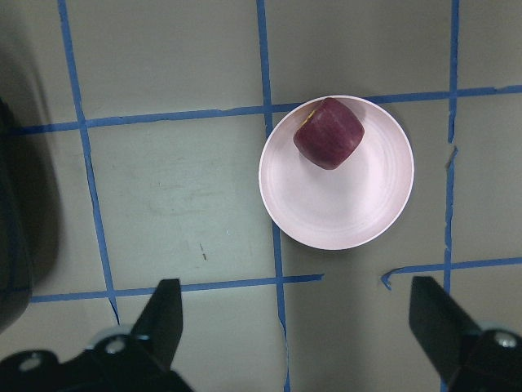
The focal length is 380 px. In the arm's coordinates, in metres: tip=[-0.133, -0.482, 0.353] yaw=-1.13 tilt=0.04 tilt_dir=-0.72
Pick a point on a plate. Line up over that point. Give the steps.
Plate: pixel (338, 208)
Going straight down, the gripper lands at: (272, 175)
Offset right in the image ≈ 0.086 m
Offset up in the image ≈ -0.047 m
Image right, in the arm's axes = (cos(yaw), sin(yaw)) = (cos(-1.13), sin(-1.13)) = (0.427, -0.904)
Image up, in the arm's axes = (-sin(yaw), cos(yaw)) = (0.904, 0.427)
Move = offset right * image right + offset up * image up = 0.086 * (0.427, -0.904) + (-0.047) * (0.904, 0.427) = (-0.006, -0.098) m
Goal = tip + move = (-0.133, -0.482) + (-0.006, -0.098) = (-0.139, -0.580) m
Length of the move = sqrt((-0.006)^2 + (-0.098)^2) = 0.098 m
Lined up to begin with (within 0.02 m)? 0.098 >= 0.02, so no
